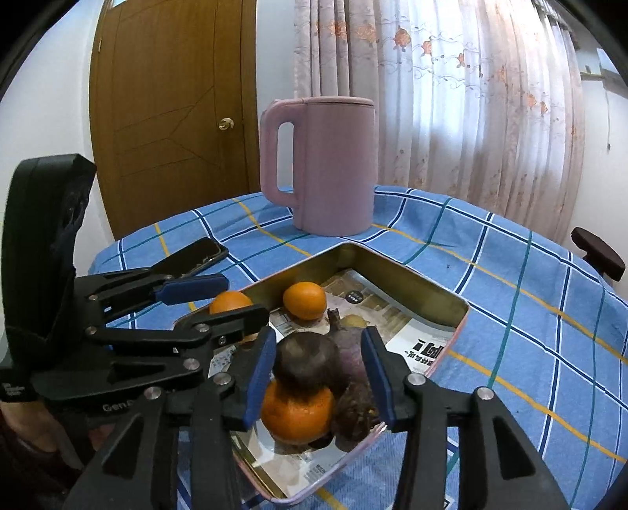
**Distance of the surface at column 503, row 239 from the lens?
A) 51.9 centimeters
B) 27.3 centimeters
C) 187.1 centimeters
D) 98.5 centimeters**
B

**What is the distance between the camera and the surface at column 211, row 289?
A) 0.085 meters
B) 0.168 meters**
B

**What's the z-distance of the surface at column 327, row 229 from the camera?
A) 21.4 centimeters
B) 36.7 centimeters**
B

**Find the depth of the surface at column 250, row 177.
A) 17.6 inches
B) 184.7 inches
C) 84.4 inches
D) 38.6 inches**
D

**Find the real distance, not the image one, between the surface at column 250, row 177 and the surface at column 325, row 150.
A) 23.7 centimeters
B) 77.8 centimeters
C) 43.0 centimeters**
B

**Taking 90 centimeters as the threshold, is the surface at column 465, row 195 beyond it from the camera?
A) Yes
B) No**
A

